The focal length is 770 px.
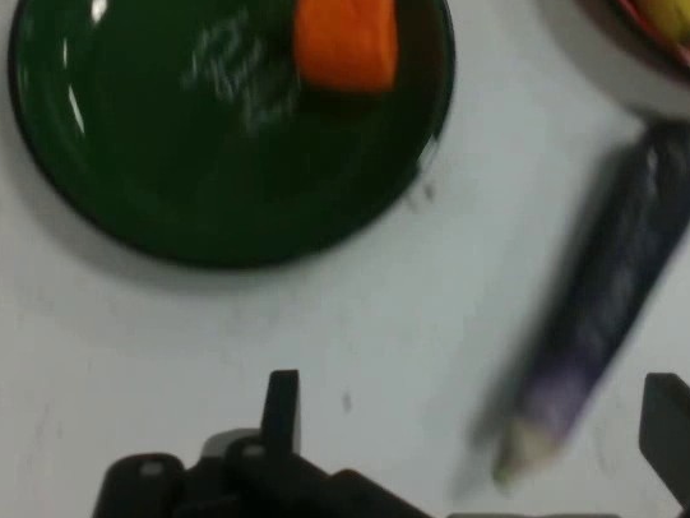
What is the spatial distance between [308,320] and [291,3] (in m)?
0.172

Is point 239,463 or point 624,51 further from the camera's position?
point 624,51

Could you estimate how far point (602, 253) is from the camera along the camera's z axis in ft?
1.220

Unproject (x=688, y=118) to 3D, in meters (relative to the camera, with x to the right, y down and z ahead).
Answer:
(0.185, -0.076, 0.421)

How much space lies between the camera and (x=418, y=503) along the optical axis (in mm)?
367

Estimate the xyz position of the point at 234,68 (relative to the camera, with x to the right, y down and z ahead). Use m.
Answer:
(-0.058, -0.101, 0.406)

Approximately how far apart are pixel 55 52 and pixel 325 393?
0.219 m

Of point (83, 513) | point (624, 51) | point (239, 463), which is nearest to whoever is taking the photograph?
point (239, 463)

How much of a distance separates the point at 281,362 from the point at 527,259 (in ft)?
0.447

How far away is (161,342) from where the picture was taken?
376mm

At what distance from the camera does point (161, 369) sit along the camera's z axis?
0.373 m

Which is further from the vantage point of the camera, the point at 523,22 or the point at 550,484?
the point at 523,22

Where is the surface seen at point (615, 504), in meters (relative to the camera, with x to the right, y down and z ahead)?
(0.128, 0.116, 0.369)

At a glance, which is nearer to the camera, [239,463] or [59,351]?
[239,463]

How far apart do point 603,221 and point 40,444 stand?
0.956 feet

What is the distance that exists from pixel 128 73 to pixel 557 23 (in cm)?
23.5

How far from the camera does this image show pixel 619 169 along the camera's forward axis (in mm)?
410

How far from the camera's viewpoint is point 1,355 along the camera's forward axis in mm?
372

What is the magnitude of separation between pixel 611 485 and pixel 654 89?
0.211 metres

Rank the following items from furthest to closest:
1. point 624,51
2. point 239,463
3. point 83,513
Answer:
point 624,51, point 83,513, point 239,463

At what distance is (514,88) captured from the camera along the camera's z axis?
0.420 m

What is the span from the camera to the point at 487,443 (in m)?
0.374

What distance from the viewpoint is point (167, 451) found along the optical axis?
1.195 feet
